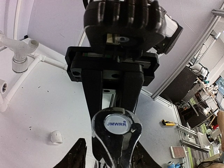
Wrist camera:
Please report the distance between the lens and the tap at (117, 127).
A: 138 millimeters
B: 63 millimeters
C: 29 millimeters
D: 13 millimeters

B

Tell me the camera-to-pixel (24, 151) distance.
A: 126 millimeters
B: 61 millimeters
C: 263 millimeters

C

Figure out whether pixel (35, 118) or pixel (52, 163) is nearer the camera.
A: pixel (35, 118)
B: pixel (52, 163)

B

